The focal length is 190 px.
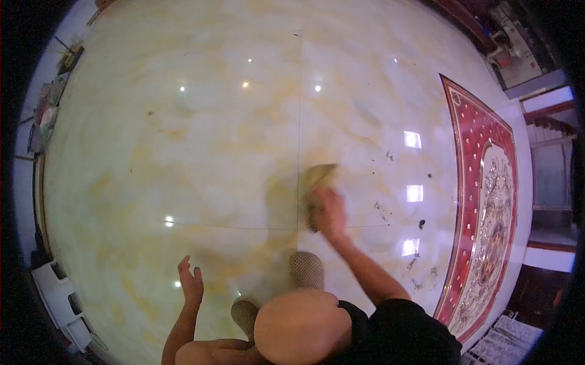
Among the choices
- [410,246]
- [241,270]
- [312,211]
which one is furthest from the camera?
[410,246]

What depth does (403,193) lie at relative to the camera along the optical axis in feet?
2.073

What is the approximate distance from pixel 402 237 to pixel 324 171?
1.409 ft

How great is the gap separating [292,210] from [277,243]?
0.364 feet

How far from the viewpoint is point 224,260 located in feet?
1.751

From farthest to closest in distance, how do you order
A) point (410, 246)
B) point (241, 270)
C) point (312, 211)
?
point (410, 246)
point (241, 270)
point (312, 211)

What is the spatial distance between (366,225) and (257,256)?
1.239 feet

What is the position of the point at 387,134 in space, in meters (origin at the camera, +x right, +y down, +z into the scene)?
(0.331, -0.176, 0.637)

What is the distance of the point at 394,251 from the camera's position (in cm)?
61.5

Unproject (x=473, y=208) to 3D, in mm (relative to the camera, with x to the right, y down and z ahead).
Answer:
(991, 155, 706)

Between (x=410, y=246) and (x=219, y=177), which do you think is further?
(x=410, y=246)

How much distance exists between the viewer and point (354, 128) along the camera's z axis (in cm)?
62.6

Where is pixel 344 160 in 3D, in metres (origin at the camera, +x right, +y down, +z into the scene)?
(0.152, -0.068, 0.612)

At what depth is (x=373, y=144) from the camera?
0.627 metres

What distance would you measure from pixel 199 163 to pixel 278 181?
0.268m

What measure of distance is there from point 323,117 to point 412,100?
448 millimetres

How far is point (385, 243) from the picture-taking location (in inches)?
24.20

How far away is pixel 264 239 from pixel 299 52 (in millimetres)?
694

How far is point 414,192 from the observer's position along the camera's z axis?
627 mm

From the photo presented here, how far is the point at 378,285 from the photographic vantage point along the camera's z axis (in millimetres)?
319

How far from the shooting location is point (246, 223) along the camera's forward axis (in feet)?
1.811
